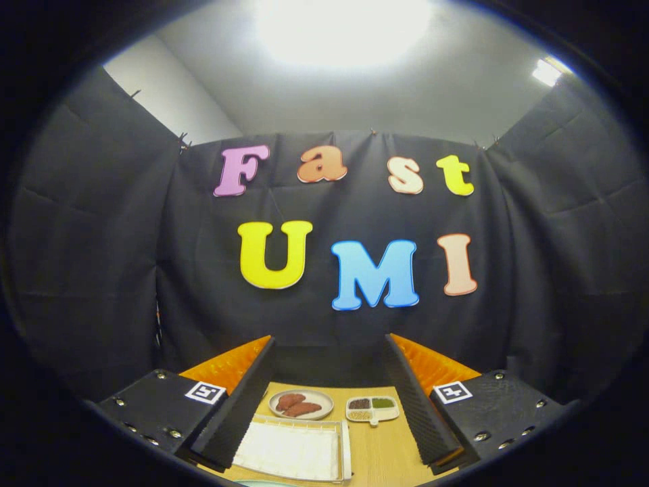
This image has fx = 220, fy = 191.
- Tell me the distance from the viewpoint to the black cloth wall at column 329, row 325. (in cm) A rough figure will do.
- 80 cm.
- In terms of distance from the camera, by what margin does pixel column 258, row 149 exceed the small divided dish at column 372, row 408? (in cm) A rough figure will do.
- 58 cm.
- What is the direct line distance between the oval plate at column 301, row 404 and the black cloth wall at column 329, row 325? (in cm) A rough figure will do.
- 38 cm.
- Would you say the oval plate at column 301, row 404 is behind pixel column 200, row 276, depth-wise, from the camera's view?
- No.
